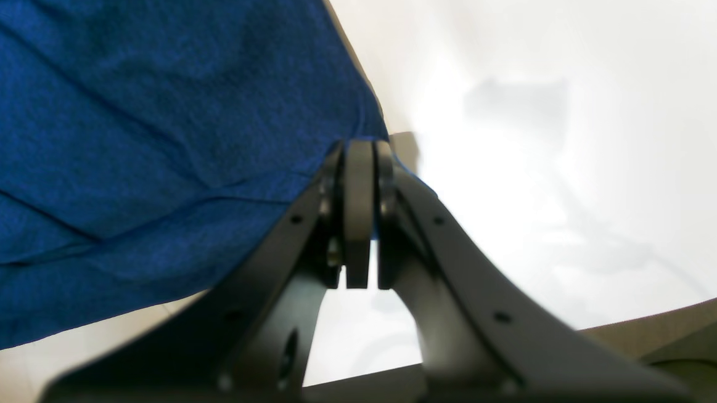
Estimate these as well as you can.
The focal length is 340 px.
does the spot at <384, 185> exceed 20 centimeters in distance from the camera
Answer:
no
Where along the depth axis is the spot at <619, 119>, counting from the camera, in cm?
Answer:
about 14.4 centimeters
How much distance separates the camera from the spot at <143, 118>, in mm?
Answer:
about 172 millimeters
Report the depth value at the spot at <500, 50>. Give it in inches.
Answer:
about 5.5 inches
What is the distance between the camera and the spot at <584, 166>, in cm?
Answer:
about 15.5 centimeters
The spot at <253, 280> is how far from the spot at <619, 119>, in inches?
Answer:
about 6.4 inches
